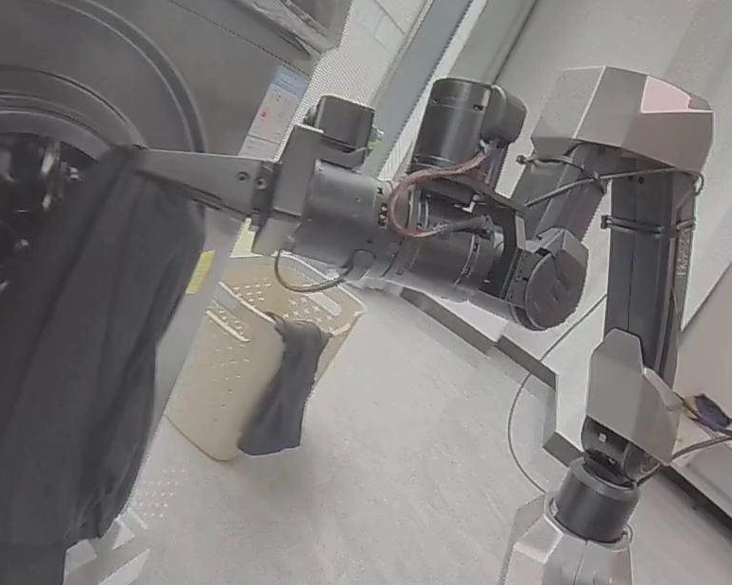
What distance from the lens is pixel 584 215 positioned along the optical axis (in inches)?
13.55

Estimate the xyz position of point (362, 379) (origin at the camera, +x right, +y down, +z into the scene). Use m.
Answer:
(-0.008, 0.292, 1.648)

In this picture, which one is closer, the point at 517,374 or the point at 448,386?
the point at 448,386

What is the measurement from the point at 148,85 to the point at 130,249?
0.500 ft

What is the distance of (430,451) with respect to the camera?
1451 mm

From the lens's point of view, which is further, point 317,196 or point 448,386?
point 448,386

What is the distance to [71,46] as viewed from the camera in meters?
0.261

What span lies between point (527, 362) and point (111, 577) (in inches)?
98.00

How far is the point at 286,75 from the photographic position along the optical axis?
46.1 cm

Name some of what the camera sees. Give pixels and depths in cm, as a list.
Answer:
- basket (233, 337): 85.1 cm

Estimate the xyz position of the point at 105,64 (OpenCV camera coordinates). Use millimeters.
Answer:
(-168, -160, 291)

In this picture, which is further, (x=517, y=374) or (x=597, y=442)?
(x=517, y=374)

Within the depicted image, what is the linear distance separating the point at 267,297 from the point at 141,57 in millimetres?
900

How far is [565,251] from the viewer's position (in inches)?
12.48

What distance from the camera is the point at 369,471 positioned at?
1198 mm

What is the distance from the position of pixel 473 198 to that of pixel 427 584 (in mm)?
917

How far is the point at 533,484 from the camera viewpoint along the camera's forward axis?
161.5 cm

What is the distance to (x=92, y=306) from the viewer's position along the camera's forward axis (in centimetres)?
25.0
